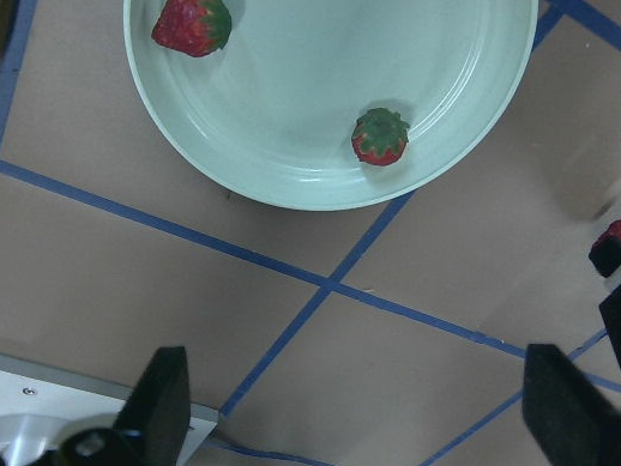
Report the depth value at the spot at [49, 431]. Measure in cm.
That's 48.5 centimetres.
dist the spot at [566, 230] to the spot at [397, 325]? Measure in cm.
Best guess: 14.5 centimetres.
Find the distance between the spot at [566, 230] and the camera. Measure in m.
I'd say 0.390 metres.
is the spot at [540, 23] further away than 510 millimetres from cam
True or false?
false
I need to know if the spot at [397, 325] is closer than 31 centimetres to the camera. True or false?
false
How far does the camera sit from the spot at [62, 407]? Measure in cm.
Somewhere near 47.6 centimetres.
